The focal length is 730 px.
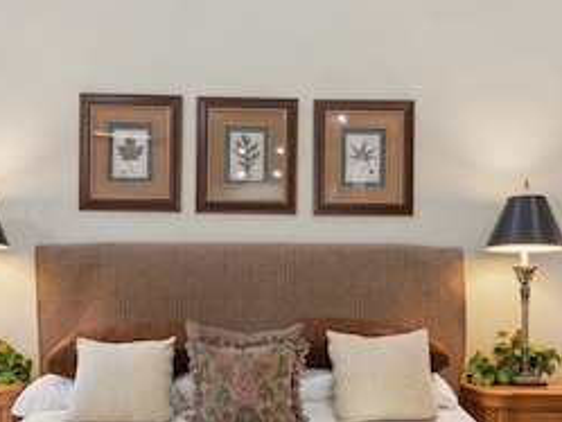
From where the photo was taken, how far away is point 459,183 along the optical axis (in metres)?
4.02

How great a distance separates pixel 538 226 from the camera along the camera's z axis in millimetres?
3678

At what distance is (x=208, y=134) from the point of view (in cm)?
390

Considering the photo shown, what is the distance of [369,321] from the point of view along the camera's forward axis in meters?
3.59

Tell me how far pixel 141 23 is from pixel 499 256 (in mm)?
2286

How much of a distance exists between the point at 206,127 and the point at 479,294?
5.64 feet

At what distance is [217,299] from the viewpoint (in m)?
3.67

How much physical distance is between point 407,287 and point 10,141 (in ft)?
7.27

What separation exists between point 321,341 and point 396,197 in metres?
0.97

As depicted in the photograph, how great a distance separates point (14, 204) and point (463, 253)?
2402 millimetres

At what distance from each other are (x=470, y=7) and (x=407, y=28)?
360 mm

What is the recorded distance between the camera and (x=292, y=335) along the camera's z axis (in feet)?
10.3

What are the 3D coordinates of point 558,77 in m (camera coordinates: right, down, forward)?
(1.49, -0.70, 4.12)

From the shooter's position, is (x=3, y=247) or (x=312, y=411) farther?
(x=3, y=247)

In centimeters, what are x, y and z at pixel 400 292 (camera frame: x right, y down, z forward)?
(61, 43, 376)

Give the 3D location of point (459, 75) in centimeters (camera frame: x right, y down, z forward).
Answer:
(95, -71, 407)

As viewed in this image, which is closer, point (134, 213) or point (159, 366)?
point (159, 366)

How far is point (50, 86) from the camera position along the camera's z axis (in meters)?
3.88

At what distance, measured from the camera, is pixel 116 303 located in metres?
3.63

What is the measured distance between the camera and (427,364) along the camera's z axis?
3.09 m
